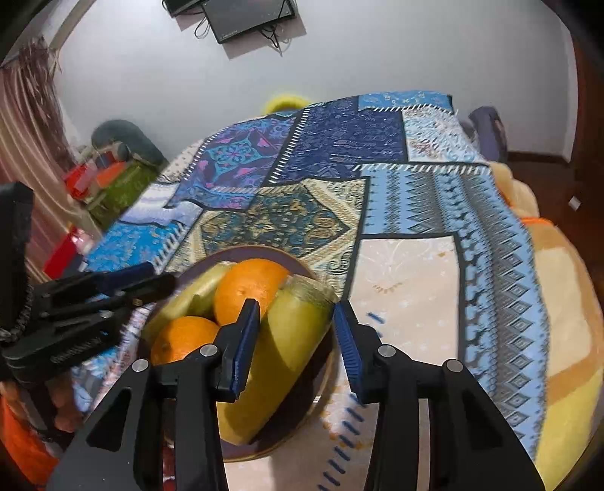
How far into the scene is the spot at (455,284), counting from the camera? Answer: Roughly 14.8 cm.
Does the spot at (143,205) or the spot at (188,362) sit farther from the camera? Answer: Farther: the spot at (143,205)
What's the z-distance of the spot at (356,85) from the camera? Answer: Close to 92.2 cm.
how far away is the spot at (325,251) from the spot at (311,201) Answer: That's roughly 8.5 cm.
How much further from the camera does the spot at (394,103) appear to be than the spot at (325,251)? Answer: 11.2 cm more distance.
